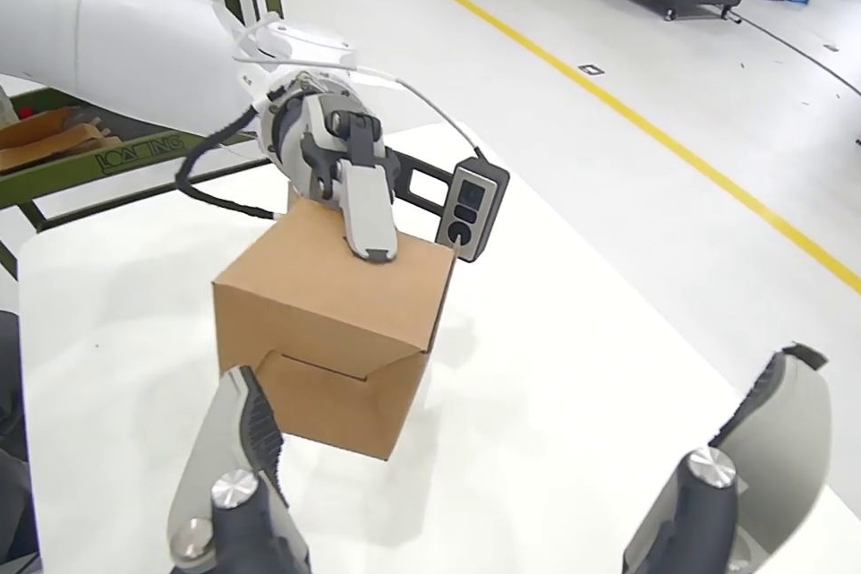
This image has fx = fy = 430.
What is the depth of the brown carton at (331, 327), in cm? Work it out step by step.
Real span ≈ 8.4 cm
Edge pixels: (214, 288), (427, 360)
Span in pixels = √((427 − 214)² + (360 − 288)²) = 225 px
Distance = focal length × real span / span in pixels = 430 × 8.4 / 225 = 16.1 cm
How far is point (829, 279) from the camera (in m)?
1.518
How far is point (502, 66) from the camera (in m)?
1.925
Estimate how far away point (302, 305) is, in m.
0.164
